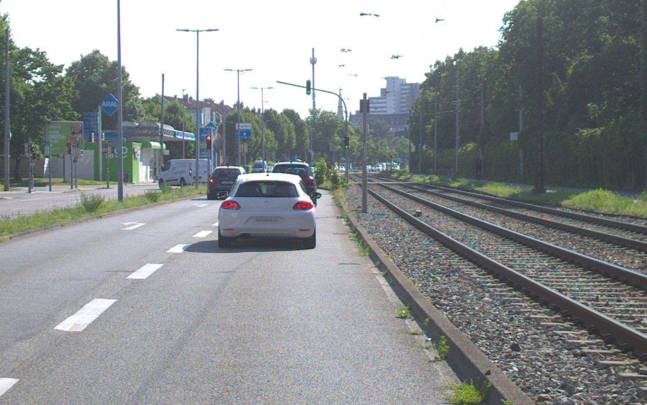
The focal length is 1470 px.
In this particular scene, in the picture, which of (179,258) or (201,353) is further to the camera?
(179,258)

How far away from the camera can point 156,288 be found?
59.3ft

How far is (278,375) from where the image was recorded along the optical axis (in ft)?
35.3

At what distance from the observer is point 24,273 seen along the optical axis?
2018 centimetres

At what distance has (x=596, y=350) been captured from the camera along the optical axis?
1155 cm

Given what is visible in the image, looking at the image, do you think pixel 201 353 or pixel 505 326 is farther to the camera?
pixel 505 326

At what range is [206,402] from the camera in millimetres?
9494

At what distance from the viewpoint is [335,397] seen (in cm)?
986

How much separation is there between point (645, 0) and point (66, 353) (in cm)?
6046

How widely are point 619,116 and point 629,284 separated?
51160mm

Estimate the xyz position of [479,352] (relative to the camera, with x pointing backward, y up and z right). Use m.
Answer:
(-11.27, -1.13, 1.18)

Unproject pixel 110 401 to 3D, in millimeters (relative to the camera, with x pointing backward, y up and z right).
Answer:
(-9461, -1272, -1372)

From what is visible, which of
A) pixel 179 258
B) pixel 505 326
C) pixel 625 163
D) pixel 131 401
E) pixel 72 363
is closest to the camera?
pixel 131 401

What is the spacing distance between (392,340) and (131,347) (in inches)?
90.5

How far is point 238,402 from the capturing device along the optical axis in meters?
9.55

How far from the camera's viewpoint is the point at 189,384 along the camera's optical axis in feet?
33.6

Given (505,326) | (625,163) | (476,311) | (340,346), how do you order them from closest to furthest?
1. (340,346)
2. (505,326)
3. (476,311)
4. (625,163)

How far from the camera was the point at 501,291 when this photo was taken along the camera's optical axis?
16947 millimetres

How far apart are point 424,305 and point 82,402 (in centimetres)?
677

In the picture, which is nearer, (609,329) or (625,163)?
(609,329)

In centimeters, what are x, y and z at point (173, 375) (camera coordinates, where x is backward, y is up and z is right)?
(-1073, -125, -109)

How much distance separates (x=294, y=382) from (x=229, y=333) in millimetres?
2821

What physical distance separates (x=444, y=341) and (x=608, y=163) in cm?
6099
